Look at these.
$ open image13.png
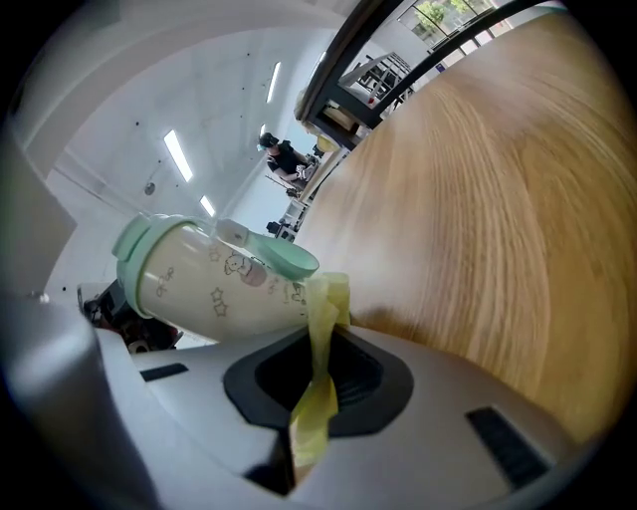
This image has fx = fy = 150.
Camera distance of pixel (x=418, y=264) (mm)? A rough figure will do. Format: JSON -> {"value_mm": 99}
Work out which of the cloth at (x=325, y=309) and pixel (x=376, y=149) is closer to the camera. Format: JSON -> {"value": "cloth at (x=325, y=309)"}
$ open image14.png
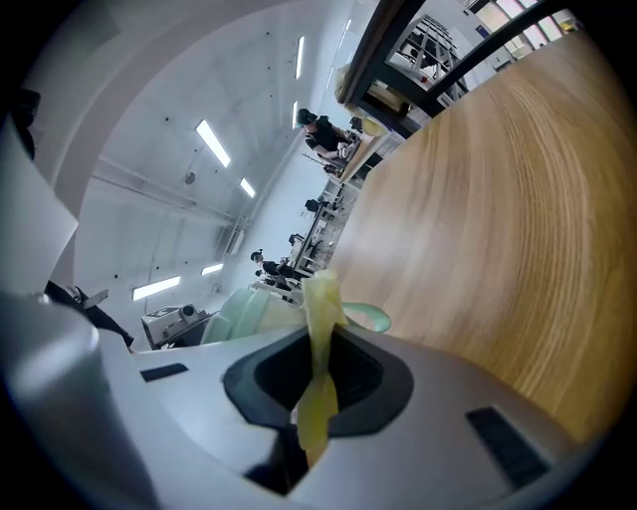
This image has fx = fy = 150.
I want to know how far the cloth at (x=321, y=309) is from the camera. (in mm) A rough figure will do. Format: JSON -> {"value_mm": 93}
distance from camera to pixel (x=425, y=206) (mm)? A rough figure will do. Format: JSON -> {"value_mm": 208}
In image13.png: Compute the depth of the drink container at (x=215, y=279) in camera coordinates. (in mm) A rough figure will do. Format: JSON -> {"value_mm": 90}
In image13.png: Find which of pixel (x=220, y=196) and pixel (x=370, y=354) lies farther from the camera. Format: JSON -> {"value": "pixel (x=220, y=196)"}
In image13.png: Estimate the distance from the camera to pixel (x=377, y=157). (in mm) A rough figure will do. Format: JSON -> {"value_mm": 242}
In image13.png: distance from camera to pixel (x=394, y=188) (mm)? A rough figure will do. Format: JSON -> {"value_mm": 161}
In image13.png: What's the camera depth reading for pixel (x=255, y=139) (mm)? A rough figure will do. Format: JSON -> {"value_mm": 4550}
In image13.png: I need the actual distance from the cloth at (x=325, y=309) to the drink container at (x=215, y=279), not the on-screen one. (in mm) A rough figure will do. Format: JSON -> {"value_mm": 78}
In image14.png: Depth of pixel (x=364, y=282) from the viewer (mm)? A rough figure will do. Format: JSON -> {"value_mm": 293}
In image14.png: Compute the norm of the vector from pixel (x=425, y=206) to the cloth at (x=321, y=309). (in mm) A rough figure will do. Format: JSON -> {"value_mm": 227}
